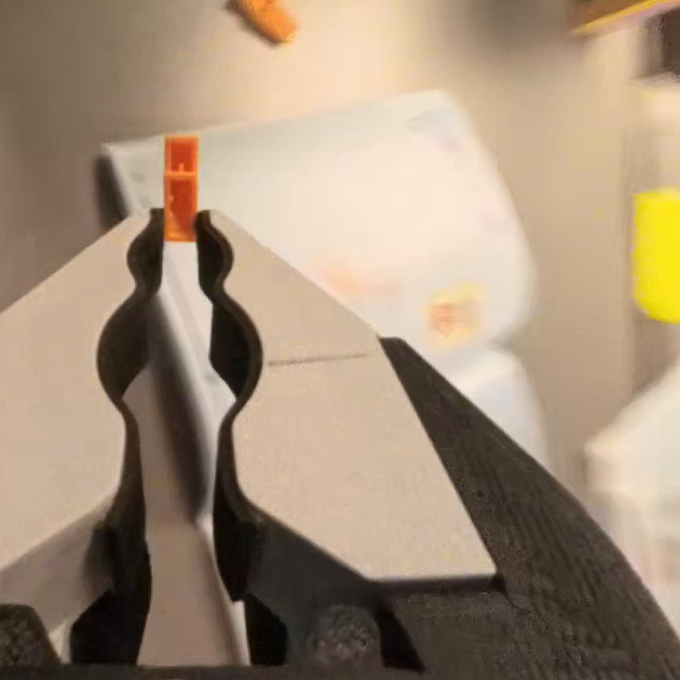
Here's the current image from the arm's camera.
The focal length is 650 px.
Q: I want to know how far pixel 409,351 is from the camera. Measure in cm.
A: 10.0 cm
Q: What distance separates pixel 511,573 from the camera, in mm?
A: 73 mm
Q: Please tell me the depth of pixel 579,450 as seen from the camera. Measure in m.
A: 0.387 m
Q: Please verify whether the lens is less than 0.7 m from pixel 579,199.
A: yes
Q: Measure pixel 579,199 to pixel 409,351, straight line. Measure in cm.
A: 32.1 cm
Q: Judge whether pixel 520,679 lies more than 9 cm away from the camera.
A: no
